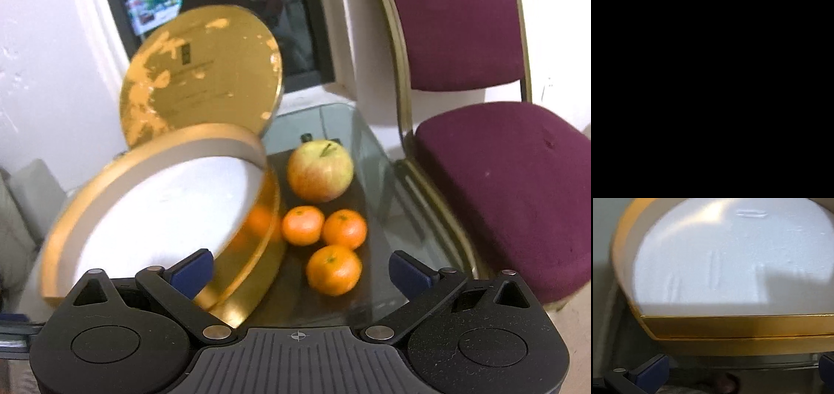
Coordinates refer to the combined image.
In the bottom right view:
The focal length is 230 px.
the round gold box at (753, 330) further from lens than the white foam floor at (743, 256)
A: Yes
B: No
B: No
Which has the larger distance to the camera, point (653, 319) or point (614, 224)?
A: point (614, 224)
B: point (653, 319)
A: point (614, 224)
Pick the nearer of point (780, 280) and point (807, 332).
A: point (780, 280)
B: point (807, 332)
B: point (807, 332)
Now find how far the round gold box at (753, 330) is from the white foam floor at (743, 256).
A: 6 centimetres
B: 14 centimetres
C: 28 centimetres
B: 14 centimetres
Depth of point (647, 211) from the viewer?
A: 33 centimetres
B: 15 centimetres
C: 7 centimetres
A: 33 centimetres
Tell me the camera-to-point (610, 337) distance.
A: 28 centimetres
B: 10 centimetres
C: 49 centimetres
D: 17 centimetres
A: 28 centimetres
